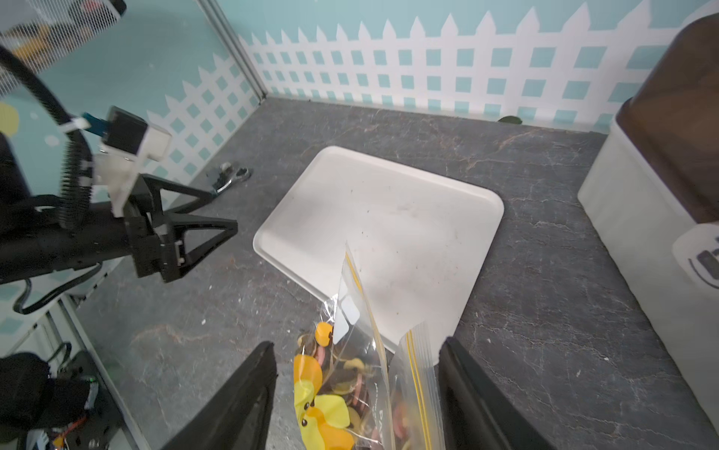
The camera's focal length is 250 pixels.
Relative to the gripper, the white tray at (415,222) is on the right.
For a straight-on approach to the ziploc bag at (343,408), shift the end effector twelve millimetres to the left and two hundred three millimetres down.
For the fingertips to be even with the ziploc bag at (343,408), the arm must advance ninety-four millimetres.
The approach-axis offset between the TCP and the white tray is three hundred eleven millimetres.
